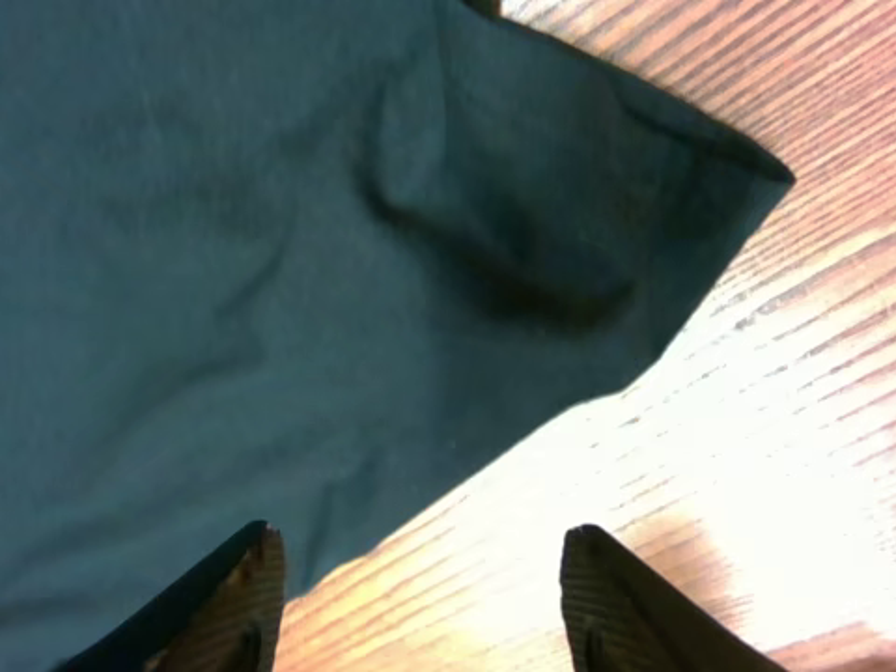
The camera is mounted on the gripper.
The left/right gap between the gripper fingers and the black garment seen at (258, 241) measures 0.06 metres left.
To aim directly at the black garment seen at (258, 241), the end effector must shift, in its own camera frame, up.
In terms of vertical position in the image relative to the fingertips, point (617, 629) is further down.
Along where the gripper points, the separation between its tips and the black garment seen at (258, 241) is 0.14 metres.
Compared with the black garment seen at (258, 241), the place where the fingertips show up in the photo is lower.
